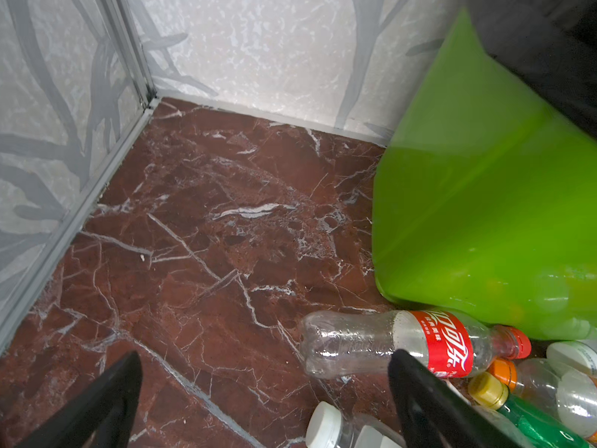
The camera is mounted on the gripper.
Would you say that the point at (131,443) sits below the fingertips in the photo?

Yes.

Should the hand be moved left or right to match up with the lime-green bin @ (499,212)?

Should be right.

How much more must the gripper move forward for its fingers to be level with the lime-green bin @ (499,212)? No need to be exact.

9 centimetres more.

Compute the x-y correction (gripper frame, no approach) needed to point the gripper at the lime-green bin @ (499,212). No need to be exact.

Move the gripper 15 centimetres to the right and 2 centimetres up.

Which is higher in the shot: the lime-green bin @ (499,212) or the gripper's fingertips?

The lime-green bin @ (499,212) is higher in the shot.

